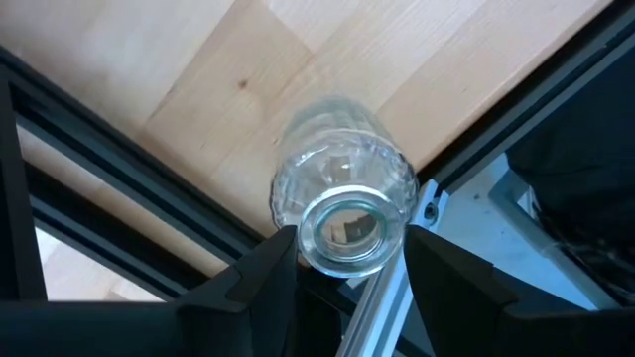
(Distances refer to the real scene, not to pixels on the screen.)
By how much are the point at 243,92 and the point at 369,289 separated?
130 mm

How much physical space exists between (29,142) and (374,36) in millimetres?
208

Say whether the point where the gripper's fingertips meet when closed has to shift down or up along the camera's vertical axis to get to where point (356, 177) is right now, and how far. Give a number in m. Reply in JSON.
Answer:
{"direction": "up", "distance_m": 0.021}

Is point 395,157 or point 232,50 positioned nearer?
point 395,157

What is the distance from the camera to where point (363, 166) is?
0.118 meters

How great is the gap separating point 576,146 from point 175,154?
16.71 inches

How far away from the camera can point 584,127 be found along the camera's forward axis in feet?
1.139

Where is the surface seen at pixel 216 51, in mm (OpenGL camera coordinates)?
(-55, 70, -171)

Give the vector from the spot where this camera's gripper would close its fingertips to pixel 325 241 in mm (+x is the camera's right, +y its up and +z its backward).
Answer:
(-8, -2, -5)

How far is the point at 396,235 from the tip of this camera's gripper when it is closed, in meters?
0.016

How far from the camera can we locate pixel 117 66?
0.567 ft

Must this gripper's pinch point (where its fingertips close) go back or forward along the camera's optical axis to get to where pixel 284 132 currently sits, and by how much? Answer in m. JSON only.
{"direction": "forward", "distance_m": 0.082}

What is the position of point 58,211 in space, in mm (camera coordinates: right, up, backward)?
(-161, -18, -195)

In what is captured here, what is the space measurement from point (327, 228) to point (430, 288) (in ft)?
0.137

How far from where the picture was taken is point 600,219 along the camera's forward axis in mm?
444

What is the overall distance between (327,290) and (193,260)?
0.100 meters

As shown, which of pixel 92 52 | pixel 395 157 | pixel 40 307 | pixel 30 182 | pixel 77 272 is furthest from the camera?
pixel 77 272

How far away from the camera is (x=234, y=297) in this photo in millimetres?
60

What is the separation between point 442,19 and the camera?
167mm

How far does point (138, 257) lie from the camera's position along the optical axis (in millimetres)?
213

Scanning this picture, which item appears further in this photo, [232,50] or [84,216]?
[84,216]

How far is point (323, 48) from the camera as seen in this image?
6.76 inches

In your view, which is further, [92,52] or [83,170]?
[83,170]

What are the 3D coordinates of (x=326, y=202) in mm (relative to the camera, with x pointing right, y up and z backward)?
(2, -7, -110)

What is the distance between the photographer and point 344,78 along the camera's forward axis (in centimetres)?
17.9

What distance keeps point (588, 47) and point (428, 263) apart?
0.171m

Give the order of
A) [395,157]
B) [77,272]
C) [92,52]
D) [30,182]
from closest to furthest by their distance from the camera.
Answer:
[395,157] < [92,52] < [30,182] < [77,272]
